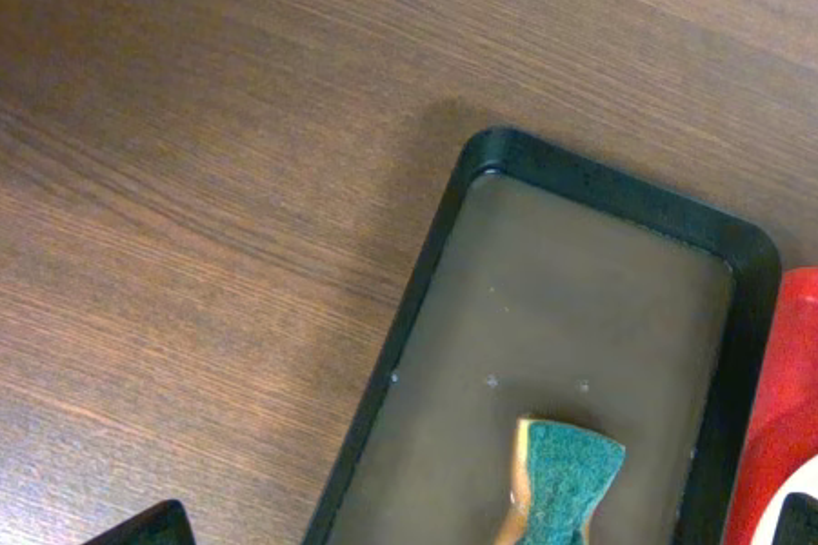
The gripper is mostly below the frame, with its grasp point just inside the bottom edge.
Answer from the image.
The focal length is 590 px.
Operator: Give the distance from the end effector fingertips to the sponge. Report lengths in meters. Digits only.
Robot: 0.211
